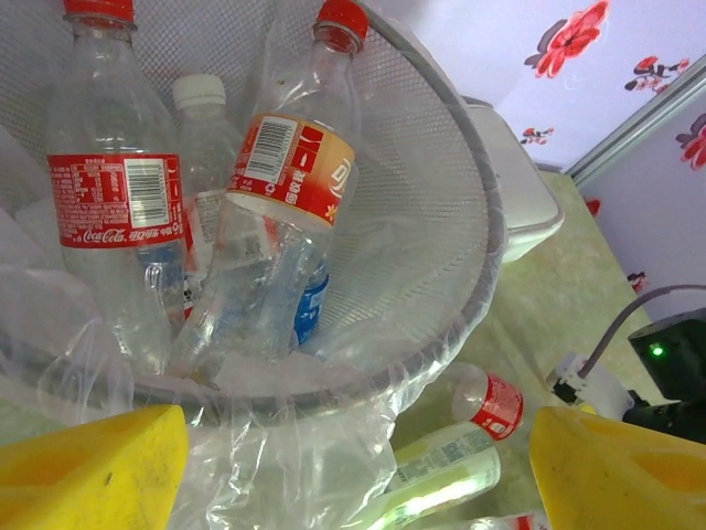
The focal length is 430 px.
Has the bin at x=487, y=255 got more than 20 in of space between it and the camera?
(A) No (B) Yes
A
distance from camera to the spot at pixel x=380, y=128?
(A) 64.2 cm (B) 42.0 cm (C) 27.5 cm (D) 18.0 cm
C
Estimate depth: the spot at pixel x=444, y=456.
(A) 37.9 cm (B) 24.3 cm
A
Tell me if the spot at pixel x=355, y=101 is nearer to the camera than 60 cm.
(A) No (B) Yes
B
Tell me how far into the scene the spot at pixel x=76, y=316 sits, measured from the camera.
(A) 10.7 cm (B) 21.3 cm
A
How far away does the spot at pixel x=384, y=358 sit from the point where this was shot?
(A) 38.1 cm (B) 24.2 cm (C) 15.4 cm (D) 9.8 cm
C
